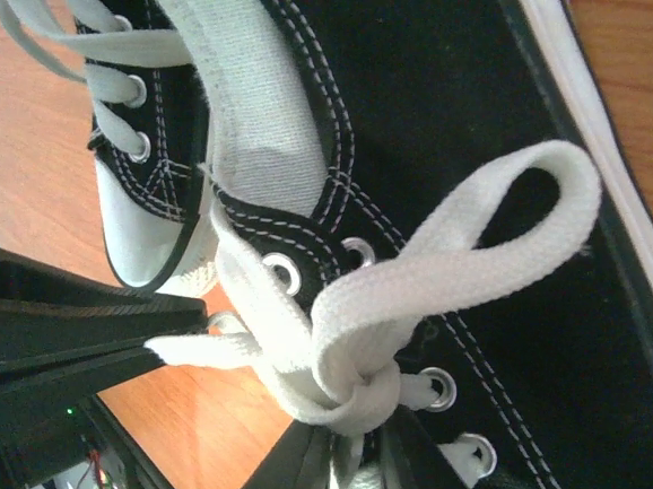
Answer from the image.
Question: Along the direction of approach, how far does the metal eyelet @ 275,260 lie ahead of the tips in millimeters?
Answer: 18

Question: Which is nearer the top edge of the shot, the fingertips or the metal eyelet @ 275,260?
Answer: The metal eyelet @ 275,260.

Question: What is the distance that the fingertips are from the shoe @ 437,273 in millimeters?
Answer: 46

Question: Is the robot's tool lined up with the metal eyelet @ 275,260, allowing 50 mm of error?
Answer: Yes.

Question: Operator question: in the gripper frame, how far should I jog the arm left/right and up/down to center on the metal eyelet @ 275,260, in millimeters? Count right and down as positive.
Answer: [-18, -31]

